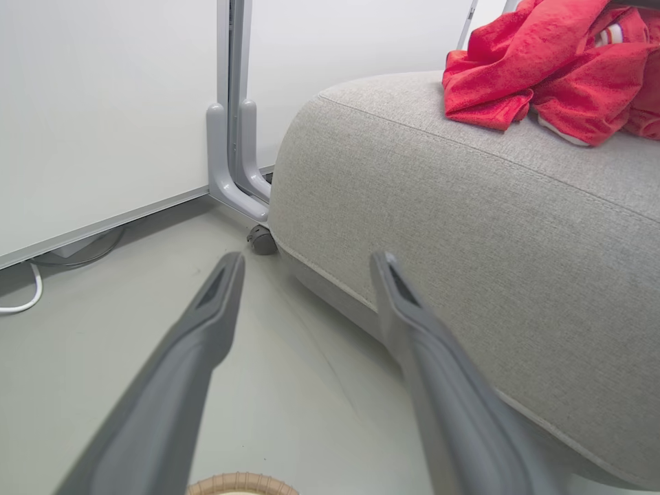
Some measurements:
<question>Checking: how far is the grey partition post at (232,138) from my camera right now?</question>
<answer>0.695 meters</answer>
<question>Checking: how far is the seat at (531,241) from my camera right now?</question>
<answer>0.293 meters</answer>
<question>Checking: how far is the surface at (376,82) from my camera right now?</question>
<answer>0.426 meters</answer>
<question>Checking: how far is the surface at (316,397) from my camera right now?</question>
<answer>0.460 meters</answer>
<question>Checking: how far is the surface at (570,82) from my camera right now?</question>
<answer>0.305 meters</answer>
<question>Checking: how far is the surface at (55,476) from my camera right now?</question>
<answer>0.334 meters</answer>
<question>Which has the larger depth value, the surface at (538,192) or the surface at (67,71)?</question>
<answer>the surface at (67,71)</answer>
